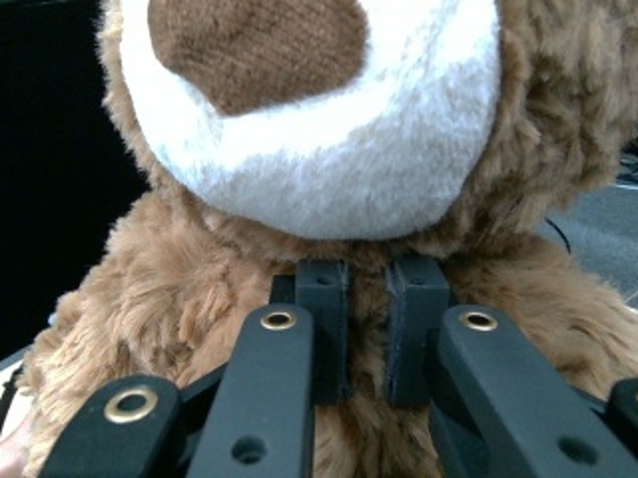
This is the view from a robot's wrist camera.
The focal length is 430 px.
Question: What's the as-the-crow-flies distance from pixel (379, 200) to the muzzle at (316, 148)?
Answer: Around 15 mm, point to point.

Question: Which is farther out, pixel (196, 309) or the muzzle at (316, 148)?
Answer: I think pixel (196, 309).

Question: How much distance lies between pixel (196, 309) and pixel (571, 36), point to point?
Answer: Estimated: 90 mm.

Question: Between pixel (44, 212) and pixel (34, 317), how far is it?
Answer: 349 mm

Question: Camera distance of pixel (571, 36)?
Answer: Estimated at 73 mm.

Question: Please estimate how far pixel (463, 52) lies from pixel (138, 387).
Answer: Looks like 72 mm.

